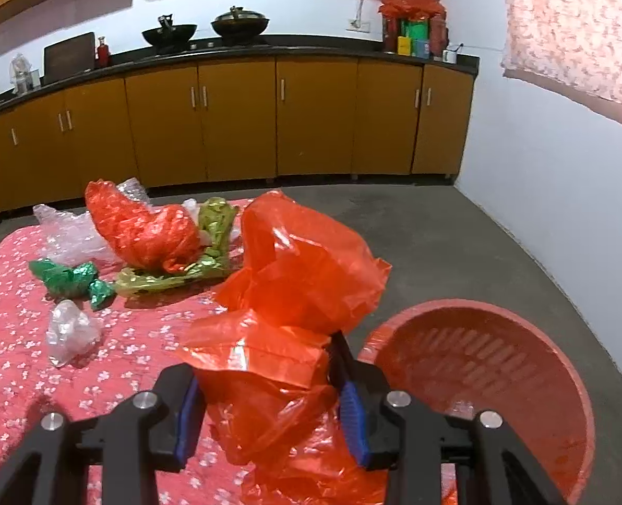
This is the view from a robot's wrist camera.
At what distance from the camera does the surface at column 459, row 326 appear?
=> I'd say 0.35 m.
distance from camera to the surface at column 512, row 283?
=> I'd say 1.18 m.
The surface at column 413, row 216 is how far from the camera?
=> It's 1.59 m away.
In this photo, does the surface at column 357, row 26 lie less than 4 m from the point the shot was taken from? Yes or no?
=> yes
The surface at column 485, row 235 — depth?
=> Maybe 1.48 m.
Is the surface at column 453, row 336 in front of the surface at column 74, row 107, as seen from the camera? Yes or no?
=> yes
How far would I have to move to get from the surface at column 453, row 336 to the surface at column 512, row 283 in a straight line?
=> My estimate is 1.08 m.
